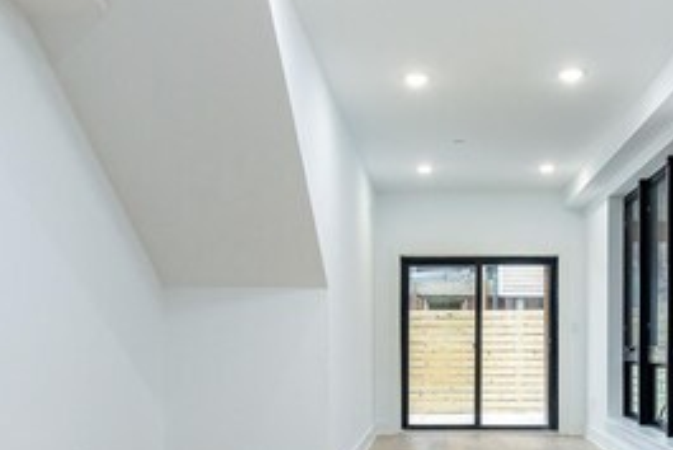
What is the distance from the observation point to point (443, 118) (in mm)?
5033

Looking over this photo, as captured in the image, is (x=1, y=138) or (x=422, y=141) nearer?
(x=1, y=138)

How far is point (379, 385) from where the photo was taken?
7.04 m

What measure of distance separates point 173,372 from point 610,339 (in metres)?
3.74

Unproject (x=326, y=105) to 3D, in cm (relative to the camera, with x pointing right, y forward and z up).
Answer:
(-3, 450, 69)

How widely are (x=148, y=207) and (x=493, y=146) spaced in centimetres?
284

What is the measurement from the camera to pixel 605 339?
6006 millimetres

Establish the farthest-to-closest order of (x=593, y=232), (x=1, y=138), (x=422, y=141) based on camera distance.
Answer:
(x=593, y=232) → (x=422, y=141) → (x=1, y=138)

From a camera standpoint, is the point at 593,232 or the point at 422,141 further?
the point at 593,232

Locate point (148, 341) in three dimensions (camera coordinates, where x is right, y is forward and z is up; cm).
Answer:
(-105, 420, -69)

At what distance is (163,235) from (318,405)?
1.30m

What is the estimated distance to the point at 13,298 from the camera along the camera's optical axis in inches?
118

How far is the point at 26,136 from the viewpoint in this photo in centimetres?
319

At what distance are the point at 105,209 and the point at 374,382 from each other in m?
3.86

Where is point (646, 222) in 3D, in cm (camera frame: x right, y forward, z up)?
(237, 523, 2)

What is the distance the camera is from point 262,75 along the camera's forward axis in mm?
3406

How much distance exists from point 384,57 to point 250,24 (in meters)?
1.02

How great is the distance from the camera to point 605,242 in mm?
6131

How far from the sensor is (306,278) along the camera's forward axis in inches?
169

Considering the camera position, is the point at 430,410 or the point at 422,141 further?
the point at 430,410

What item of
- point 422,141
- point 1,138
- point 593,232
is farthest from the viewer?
point 593,232

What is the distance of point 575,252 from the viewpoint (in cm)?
707

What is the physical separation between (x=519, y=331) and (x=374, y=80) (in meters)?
3.70
